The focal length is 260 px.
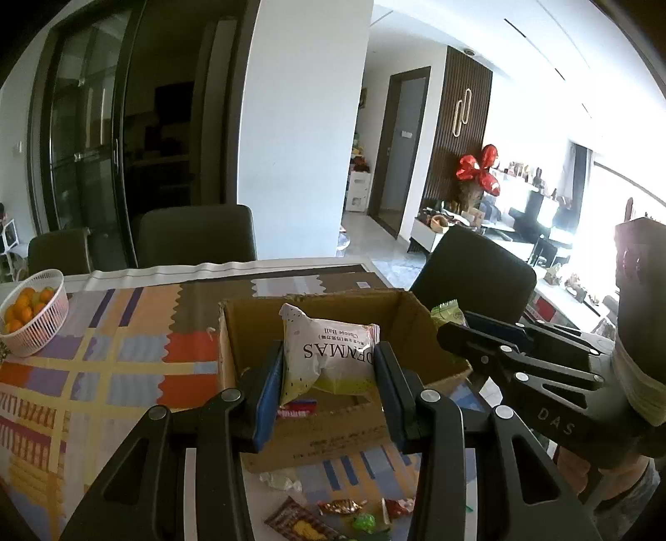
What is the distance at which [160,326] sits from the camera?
1.297 feet

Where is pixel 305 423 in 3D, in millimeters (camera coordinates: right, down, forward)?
(-18, 102, 166)

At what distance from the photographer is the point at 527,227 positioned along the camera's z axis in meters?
2.801

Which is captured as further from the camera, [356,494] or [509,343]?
[356,494]

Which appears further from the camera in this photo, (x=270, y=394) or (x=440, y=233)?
(x=440, y=233)

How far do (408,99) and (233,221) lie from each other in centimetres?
312.6

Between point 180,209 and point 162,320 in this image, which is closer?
point 162,320

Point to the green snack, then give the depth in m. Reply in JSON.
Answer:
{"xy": [448, 314], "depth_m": 0.158}

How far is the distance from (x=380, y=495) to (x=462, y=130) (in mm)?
2801

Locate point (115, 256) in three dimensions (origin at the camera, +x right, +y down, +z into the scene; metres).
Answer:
(-1.421, -0.178, 1.246)

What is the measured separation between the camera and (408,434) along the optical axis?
0.215 feet

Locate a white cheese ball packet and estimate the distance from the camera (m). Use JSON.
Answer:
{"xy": [329, 354], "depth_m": 0.108}

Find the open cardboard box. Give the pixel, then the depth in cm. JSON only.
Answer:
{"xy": [416, 316], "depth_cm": 30.6}

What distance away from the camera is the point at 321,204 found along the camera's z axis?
138.4cm

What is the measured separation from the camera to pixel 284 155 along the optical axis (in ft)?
3.841

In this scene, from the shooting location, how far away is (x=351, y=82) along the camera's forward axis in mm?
1022

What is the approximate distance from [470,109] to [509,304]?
7.810ft

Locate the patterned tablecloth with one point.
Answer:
[104, 366]

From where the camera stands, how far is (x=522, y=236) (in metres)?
2.775

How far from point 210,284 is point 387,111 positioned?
3391mm

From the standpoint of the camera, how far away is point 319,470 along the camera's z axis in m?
0.244
